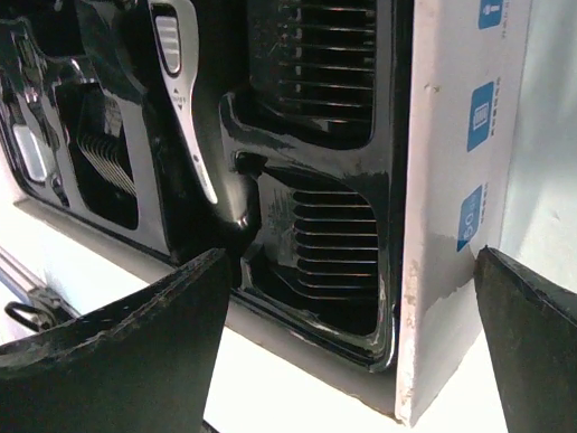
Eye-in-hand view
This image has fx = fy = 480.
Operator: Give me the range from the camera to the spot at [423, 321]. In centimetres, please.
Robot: Depth: 12.4 centimetres.
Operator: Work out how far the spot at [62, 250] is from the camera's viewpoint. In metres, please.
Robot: That's 0.466 metres.
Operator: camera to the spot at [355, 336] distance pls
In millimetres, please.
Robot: Its depth is about 144 millimetres.
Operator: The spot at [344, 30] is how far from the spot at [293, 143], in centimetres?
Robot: Somewhere around 3.4 centimetres.
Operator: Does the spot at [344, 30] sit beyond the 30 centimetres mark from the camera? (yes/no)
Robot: no
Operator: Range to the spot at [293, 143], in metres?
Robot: About 0.135 metres from the camera.
